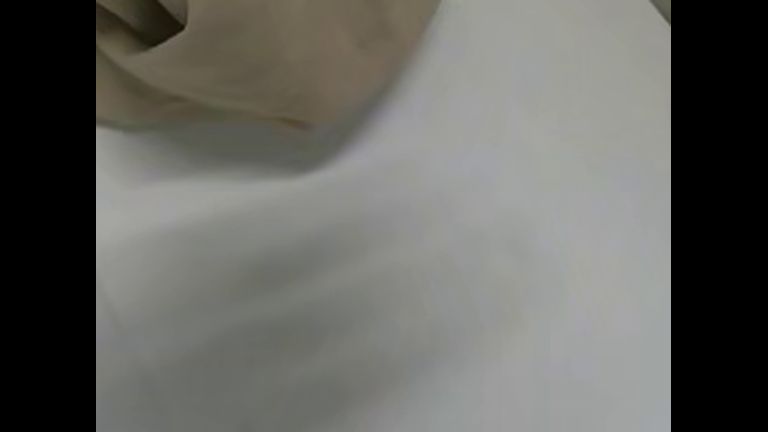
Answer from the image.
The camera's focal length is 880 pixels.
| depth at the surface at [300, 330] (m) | 0.444 |
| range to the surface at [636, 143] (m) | 0.580 |
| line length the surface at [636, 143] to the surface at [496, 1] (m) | 0.136 |
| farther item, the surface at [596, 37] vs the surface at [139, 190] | surface at [596, 37] |
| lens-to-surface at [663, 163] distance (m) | 0.583 |
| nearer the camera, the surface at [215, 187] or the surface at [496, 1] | surface at [215, 187] |
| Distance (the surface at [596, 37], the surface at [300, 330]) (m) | 0.329 |
